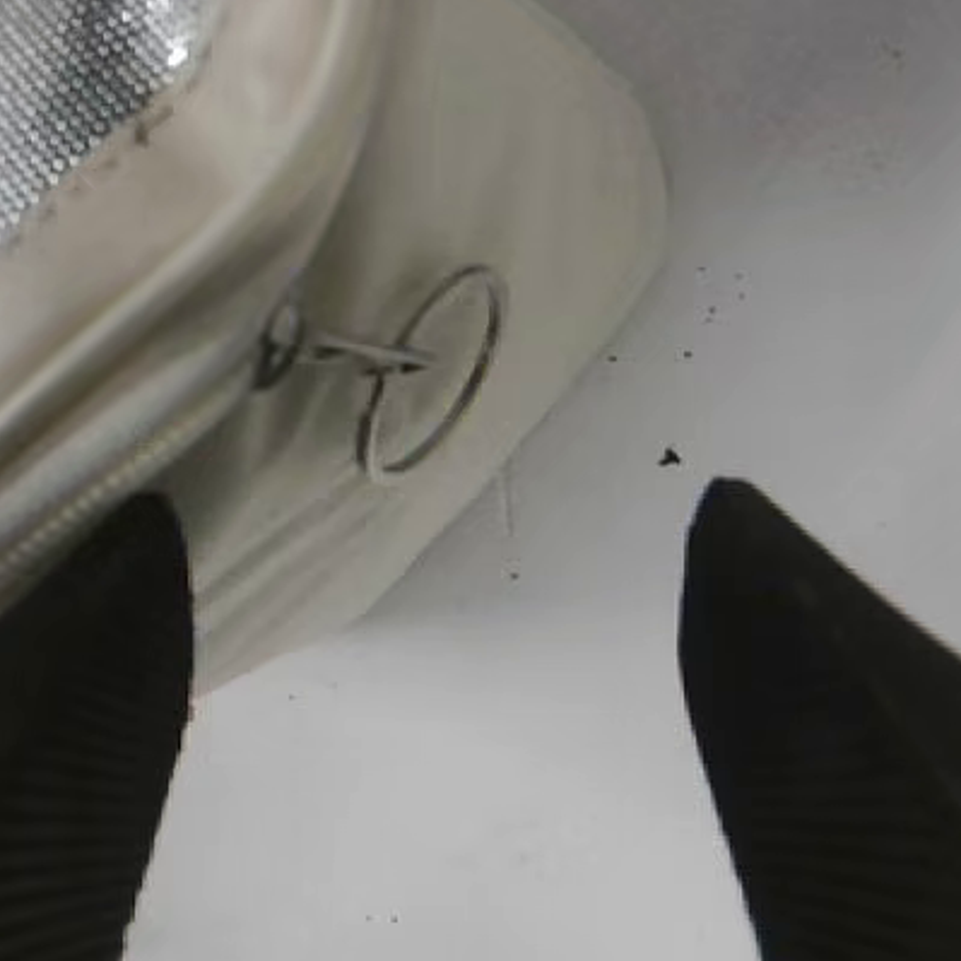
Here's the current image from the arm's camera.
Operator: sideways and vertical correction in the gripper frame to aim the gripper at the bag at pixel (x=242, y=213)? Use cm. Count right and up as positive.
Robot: (-1.8, 3.8)
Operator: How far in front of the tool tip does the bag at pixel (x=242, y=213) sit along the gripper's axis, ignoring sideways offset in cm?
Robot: 0.6
